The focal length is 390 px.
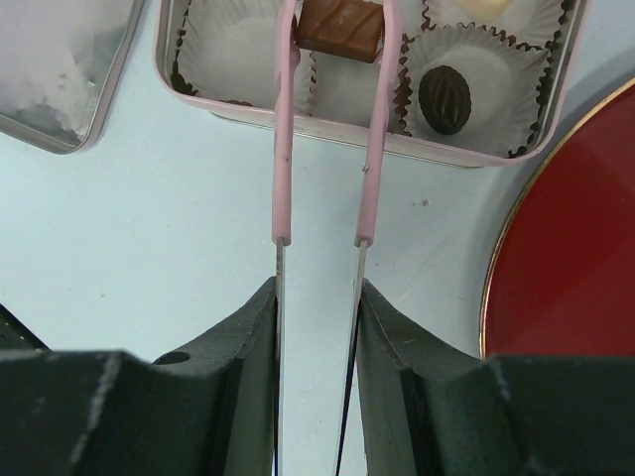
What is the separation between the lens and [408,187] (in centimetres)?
22.8

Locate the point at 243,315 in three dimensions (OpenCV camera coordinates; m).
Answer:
(-0.021, 0.020, 0.102)

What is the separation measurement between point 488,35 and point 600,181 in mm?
106

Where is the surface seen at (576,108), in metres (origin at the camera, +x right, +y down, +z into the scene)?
(0.142, -0.073, 0.213)

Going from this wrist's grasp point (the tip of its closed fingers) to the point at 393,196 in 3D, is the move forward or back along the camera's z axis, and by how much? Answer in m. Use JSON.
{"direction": "forward", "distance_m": 0.080}

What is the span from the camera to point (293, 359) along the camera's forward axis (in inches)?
9.82

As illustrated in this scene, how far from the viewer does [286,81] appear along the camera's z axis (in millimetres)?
137

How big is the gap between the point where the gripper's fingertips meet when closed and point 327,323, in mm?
101

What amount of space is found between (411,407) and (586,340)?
234mm

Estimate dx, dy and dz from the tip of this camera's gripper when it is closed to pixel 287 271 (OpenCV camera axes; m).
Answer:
(-0.020, 0.002, 0.092)

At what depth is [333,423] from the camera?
0.25m

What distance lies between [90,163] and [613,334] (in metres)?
0.34

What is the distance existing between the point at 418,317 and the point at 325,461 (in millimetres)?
117

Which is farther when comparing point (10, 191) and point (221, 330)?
point (10, 191)

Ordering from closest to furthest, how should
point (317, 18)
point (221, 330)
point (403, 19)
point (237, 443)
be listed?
1. point (237, 443)
2. point (221, 330)
3. point (317, 18)
4. point (403, 19)

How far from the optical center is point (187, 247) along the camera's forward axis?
0.24 meters

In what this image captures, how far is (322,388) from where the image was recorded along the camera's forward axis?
0.25 m

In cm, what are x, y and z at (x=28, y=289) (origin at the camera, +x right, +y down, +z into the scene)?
(-19.7, 3.3, 25.7)

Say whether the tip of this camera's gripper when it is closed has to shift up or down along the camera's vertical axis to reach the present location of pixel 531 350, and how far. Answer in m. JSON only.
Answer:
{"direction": "down", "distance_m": 0.050}

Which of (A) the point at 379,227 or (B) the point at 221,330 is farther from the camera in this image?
(A) the point at 379,227

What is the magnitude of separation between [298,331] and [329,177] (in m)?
0.10

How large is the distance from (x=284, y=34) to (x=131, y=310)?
0.20 metres

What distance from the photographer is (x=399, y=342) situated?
84 millimetres

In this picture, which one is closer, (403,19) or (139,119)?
(403,19)

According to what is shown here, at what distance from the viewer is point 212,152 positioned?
0.23m

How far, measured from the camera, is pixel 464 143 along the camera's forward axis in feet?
0.70

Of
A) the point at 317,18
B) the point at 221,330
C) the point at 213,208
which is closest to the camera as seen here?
the point at 221,330
